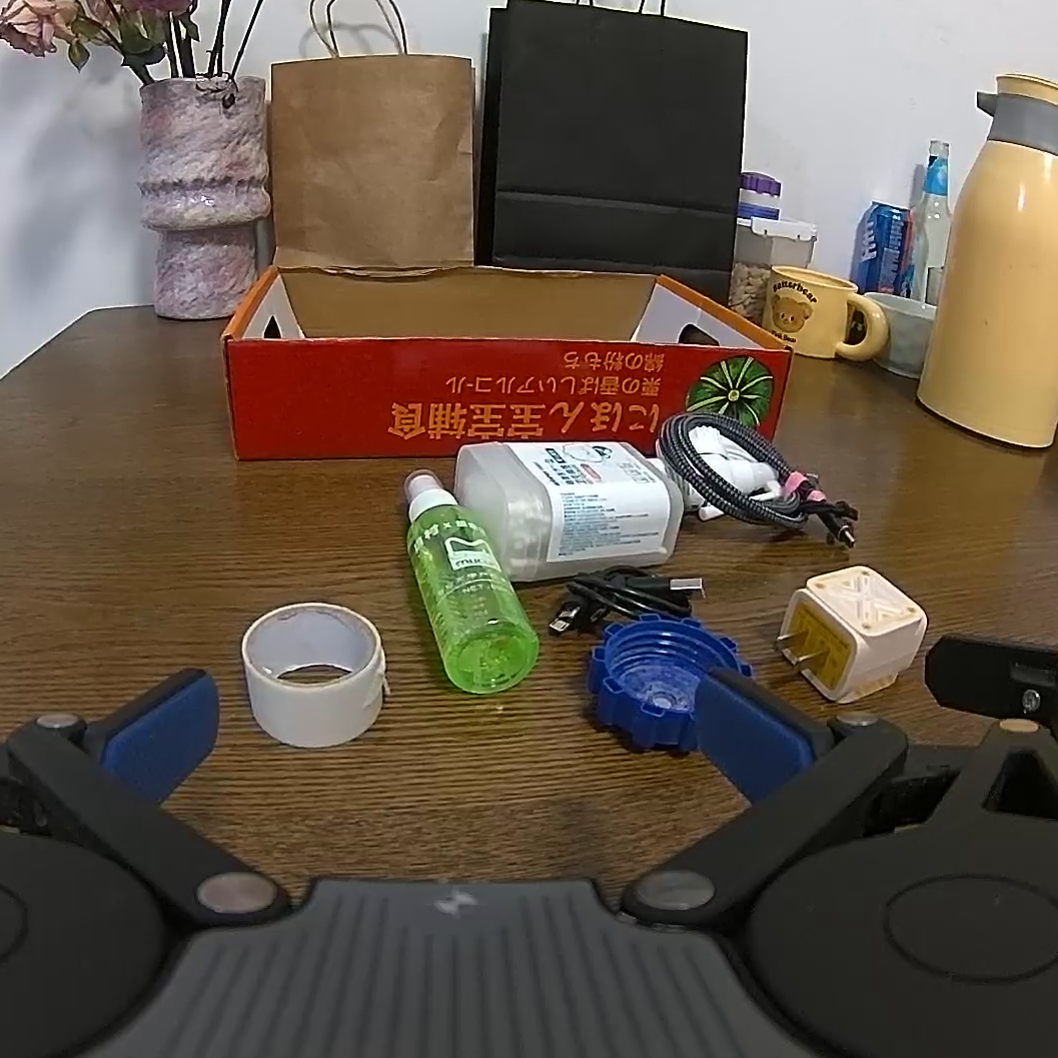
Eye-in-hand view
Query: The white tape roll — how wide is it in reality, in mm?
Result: 42
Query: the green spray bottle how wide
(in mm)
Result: 30
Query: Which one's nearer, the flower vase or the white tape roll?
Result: white tape roll
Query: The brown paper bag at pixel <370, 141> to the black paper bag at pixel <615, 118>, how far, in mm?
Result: 239
